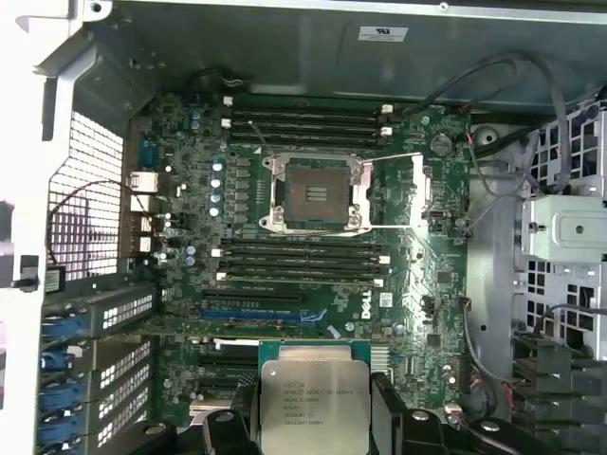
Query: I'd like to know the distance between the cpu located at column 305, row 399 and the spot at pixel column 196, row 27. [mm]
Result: 223 millimetres
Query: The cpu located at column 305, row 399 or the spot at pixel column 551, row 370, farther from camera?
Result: the spot at pixel column 551, row 370
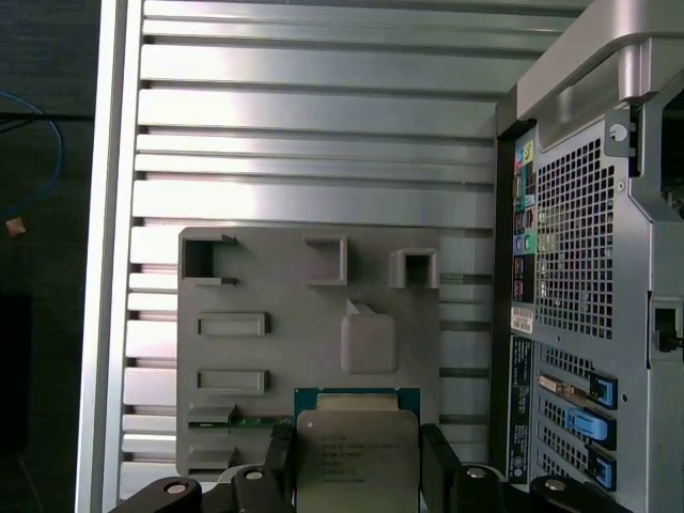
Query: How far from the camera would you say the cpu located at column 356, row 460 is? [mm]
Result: 141 millimetres
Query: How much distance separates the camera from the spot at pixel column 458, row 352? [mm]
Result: 359 millimetres
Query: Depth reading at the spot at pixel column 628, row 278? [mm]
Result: 205 millimetres
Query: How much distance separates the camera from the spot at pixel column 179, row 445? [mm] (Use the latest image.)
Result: 347 millimetres
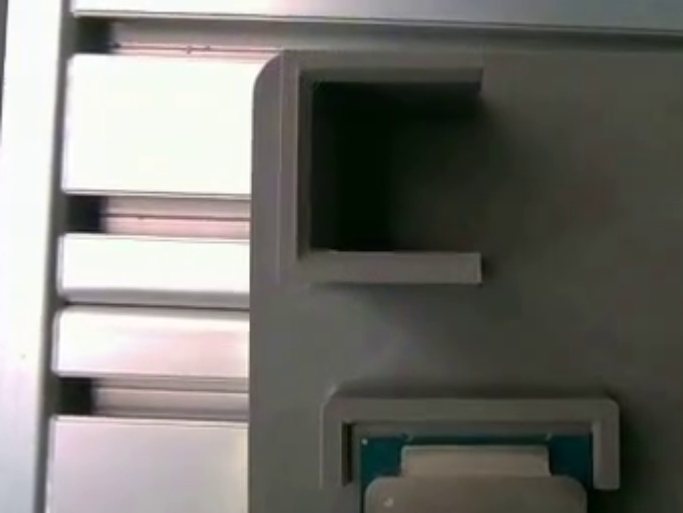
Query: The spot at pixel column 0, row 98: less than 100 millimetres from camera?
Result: no
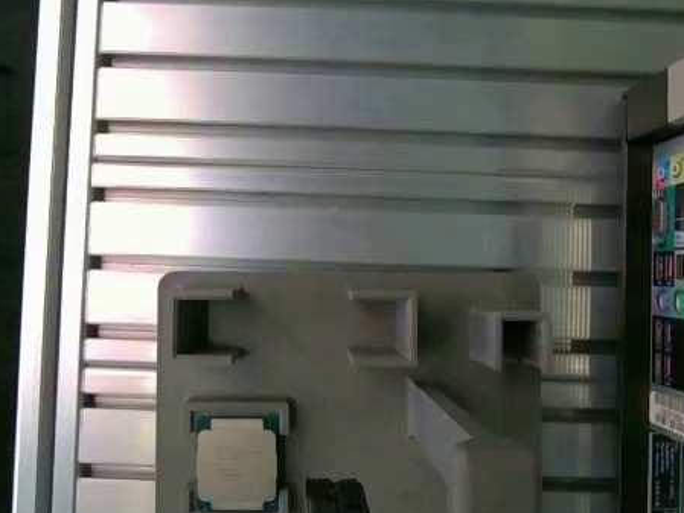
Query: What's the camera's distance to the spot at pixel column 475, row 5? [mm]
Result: 359 millimetres
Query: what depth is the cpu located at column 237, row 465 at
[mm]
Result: 322 millimetres
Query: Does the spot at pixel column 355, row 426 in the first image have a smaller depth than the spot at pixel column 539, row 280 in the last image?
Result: yes
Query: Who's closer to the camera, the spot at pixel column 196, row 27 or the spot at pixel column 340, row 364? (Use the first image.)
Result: the spot at pixel column 340, row 364
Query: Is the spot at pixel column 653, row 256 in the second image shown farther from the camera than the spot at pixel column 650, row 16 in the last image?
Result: no
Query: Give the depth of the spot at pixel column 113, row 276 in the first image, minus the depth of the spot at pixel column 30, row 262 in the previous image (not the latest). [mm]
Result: 117 millimetres
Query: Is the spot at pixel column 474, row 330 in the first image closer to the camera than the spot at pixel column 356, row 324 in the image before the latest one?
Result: no
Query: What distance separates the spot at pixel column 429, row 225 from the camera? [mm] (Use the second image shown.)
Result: 361 millimetres
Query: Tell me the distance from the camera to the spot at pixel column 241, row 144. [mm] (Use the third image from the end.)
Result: 362 millimetres
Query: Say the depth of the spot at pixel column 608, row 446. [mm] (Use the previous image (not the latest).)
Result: 150 millimetres
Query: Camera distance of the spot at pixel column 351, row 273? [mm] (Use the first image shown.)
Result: 344 millimetres
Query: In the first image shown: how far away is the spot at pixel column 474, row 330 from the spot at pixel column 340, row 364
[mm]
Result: 270 millimetres
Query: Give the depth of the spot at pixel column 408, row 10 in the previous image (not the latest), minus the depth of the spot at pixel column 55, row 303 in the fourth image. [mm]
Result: -172 millimetres
